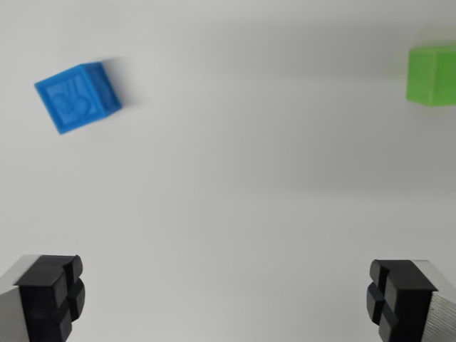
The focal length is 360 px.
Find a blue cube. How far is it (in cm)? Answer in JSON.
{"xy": [77, 96], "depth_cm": 35.9}
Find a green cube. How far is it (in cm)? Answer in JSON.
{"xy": [434, 75], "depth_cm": 34.4}
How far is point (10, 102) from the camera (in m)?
0.410
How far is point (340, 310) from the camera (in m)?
0.494
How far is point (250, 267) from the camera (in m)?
0.474
